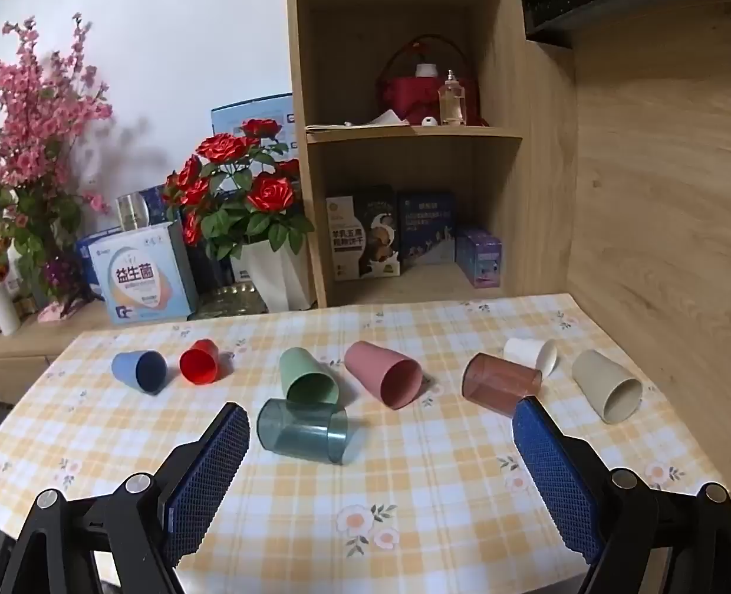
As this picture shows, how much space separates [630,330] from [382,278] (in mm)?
621

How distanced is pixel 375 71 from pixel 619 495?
1.011 meters

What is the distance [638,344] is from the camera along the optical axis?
48.8 centimetres

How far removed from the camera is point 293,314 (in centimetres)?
76.5

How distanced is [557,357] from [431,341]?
8.72 inches

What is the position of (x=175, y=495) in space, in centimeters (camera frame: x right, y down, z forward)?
(-4.4, 4.5, 6.6)

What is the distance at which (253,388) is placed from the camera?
0.542m

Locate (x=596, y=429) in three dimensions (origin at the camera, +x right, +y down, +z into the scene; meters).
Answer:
(0.304, 0.173, 0.388)

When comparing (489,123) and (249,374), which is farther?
(489,123)

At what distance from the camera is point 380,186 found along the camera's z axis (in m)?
0.962

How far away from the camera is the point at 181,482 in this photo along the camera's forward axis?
0.071 m

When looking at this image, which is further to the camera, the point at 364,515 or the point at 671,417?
the point at 671,417

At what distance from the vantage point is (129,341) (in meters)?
0.708

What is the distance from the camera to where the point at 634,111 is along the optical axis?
0.413 meters

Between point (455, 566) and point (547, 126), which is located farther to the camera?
point (547, 126)

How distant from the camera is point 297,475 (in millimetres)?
386

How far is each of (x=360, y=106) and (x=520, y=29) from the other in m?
0.474

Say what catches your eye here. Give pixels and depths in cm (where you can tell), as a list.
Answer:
- checked tablecloth [414, 486]: 35.9 cm
- wood wall [708, 186]
